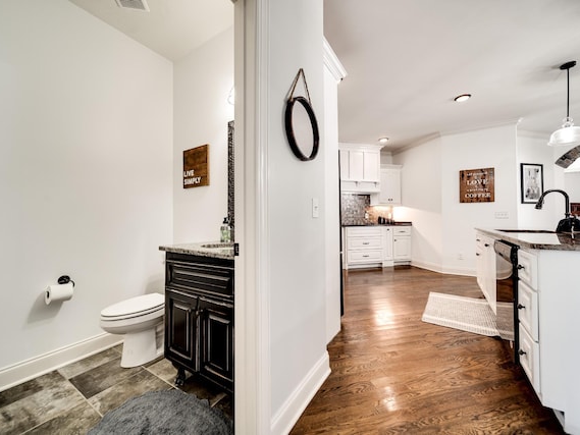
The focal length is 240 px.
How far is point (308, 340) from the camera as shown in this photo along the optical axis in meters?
1.47

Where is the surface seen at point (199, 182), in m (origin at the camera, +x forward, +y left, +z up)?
(2.36, 0.88, 0.34)

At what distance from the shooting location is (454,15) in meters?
1.91

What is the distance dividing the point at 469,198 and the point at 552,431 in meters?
3.83

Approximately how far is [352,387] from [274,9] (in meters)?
2.17

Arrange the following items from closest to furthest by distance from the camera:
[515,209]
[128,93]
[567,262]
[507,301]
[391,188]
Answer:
1. [567,262]
2. [507,301]
3. [128,93]
4. [515,209]
5. [391,188]

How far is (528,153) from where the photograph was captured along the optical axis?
450 cm

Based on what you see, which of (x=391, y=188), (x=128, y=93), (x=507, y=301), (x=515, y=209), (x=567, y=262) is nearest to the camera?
(x=567, y=262)

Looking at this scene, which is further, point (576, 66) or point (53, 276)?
point (576, 66)

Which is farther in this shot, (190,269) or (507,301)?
(507,301)

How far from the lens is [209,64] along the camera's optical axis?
2.32 metres

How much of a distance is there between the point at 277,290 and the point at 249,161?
62 centimetres

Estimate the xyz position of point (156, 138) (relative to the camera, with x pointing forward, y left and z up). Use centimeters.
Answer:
(245, 135, 80)

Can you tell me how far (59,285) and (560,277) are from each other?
3.11 metres

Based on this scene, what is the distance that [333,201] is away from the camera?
7.22ft

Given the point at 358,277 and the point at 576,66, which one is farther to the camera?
the point at 358,277

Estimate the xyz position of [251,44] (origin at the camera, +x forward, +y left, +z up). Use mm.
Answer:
(1081, 173, 771)

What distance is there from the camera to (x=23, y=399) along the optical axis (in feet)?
4.87

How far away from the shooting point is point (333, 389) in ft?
4.97

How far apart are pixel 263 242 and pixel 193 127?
6.24 feet

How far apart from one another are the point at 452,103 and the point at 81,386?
4860mm

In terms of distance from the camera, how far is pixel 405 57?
241cm

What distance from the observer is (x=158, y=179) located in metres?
2.48
